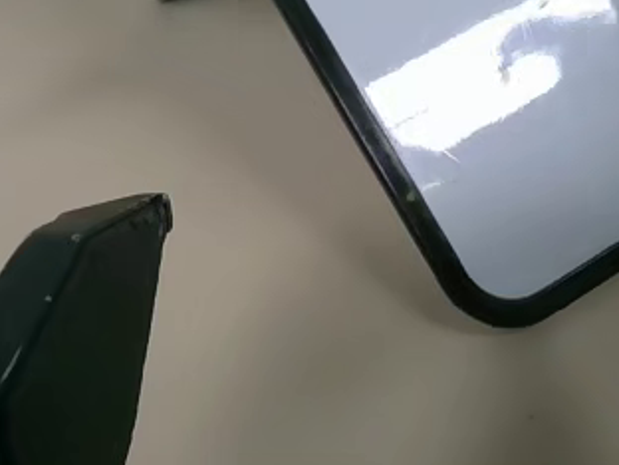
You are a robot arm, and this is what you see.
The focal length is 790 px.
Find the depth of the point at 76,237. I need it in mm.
Close to 80 mm.
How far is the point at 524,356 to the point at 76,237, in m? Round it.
0.10 m or so.
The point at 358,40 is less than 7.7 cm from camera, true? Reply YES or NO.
NO
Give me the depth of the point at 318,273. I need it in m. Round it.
It's roughly 0.18 m from the lens.
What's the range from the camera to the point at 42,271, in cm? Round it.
I'd say 7 cm.
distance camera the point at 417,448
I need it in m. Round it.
Around 0.14 m.
